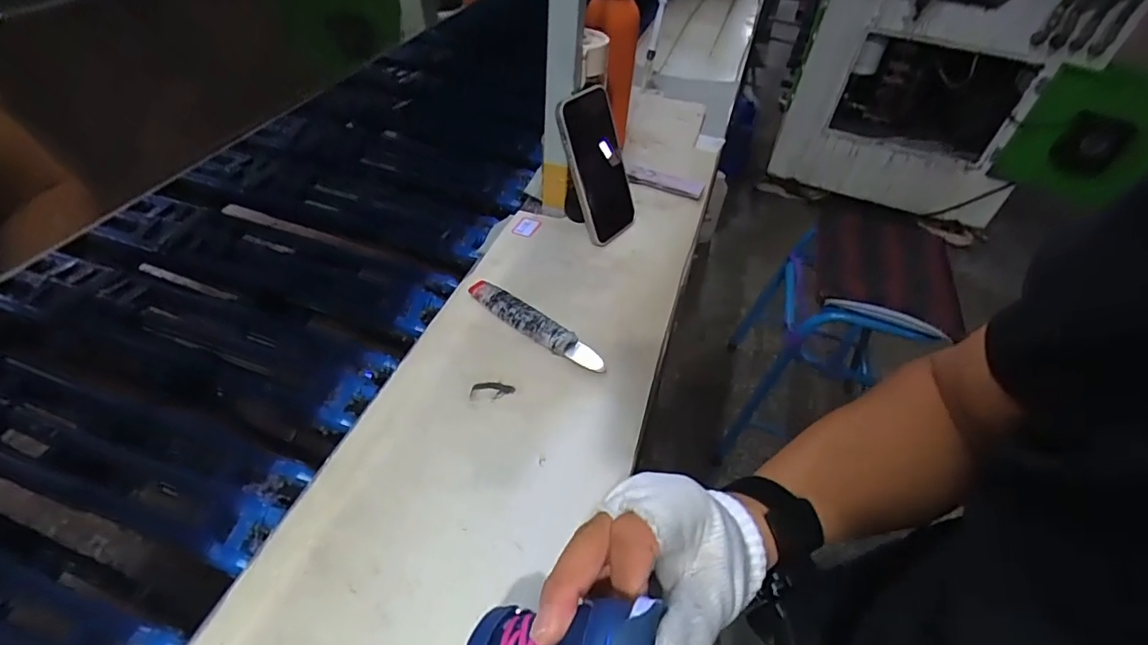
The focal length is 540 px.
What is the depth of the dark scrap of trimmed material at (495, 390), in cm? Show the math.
Edges: (470, 390), (515, 390)
Actual size across the line of sight ~ 4.0 cm
Size in the image = 515 - 470 = 45 px
Distance = focal length * actual size / size in the image = 540 * 4.0 / 45 = 48.0 cm
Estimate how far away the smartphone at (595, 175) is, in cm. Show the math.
Edges: (579, 91), (611, 241)
Actual size across the line of sight ~ 17.5 cm
Size in the image = sqrt((611 - 579)**2 + (241 - 91)**2) = 153 px
Distance = focal length * actual size / size in the image = 540 * 17.5 / 153 = 61.8 cm
